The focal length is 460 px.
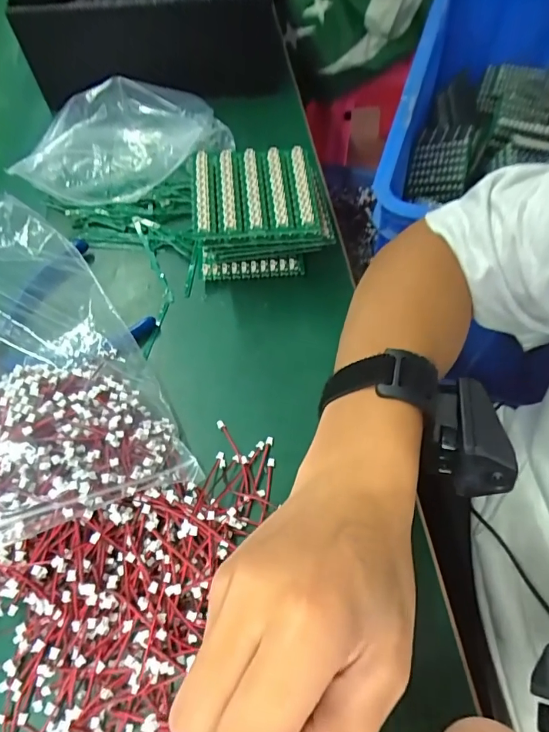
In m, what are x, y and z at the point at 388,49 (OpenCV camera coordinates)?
(0.275, -0.764, 1.121)

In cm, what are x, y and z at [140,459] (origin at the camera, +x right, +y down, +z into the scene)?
(-8.2, 5.8, 28.1)

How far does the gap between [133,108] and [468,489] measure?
395mm

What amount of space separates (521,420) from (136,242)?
399 millimetres

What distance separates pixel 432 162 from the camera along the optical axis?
2.221 feet

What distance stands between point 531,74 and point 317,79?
49.7 centimetres

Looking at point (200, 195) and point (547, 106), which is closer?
point (200, 195)

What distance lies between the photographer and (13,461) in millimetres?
248

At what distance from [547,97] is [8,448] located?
3.079ft

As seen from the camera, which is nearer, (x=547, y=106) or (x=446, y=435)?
(x=446, y=435)

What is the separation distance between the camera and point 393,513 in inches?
7.51

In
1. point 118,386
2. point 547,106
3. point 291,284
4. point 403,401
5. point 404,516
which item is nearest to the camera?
point 404,516

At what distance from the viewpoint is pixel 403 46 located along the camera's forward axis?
45.15 inches

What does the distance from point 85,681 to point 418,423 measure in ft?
0.719

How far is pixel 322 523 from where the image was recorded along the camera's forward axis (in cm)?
17.6

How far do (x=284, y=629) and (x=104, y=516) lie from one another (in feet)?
0.503

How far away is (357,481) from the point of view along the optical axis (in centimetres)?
19.8

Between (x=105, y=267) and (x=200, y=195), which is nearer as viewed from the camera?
(x=200, y=195)

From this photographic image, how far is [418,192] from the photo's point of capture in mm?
683

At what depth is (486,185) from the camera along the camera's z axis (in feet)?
0.980

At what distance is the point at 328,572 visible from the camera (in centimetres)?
15.1

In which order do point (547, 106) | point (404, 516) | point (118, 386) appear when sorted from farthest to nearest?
point (547, 106)
point (118, 386)
point (404, 516)

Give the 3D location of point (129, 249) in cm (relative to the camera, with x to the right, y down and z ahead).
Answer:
(-12.2, -9.7, 38.9)
